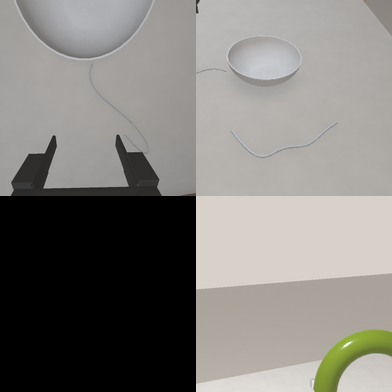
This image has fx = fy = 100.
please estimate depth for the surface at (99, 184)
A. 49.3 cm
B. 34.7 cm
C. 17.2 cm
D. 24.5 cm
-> B. 34.7 cm
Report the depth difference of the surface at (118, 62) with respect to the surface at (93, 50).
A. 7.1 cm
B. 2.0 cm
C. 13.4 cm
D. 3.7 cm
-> D. 3.7 cm
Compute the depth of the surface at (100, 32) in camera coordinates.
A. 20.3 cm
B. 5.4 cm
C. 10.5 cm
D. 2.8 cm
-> A. 20.3 cm
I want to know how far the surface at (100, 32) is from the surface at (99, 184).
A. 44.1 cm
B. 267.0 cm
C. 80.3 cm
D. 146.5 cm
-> A. 44.1 cm
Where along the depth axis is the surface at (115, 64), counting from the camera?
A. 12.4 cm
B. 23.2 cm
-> B. 23.2 cm
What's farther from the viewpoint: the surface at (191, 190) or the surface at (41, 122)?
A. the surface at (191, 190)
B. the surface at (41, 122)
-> A. the surface at (191, 190)
